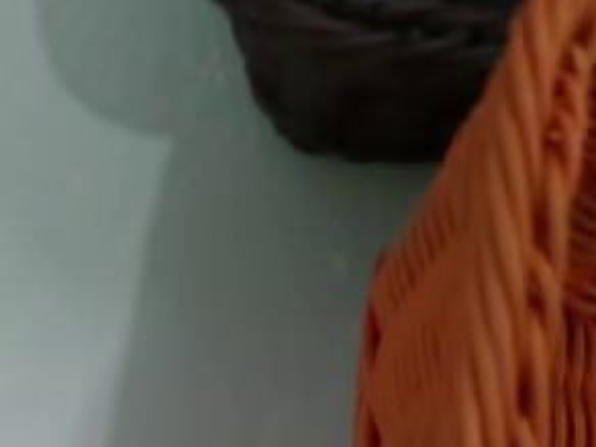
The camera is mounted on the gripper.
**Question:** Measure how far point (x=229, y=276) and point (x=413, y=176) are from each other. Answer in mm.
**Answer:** I'd say 67 mm.

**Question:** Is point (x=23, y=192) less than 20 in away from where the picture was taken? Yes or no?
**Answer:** yes

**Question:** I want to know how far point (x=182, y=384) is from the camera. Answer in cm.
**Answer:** Looks like 33.8 cm.

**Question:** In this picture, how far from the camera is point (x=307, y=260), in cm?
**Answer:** The camera is 36.1 cm from point (x=307, y=260).

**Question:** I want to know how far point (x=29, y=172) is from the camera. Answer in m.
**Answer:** Estimated at 0.350 m.

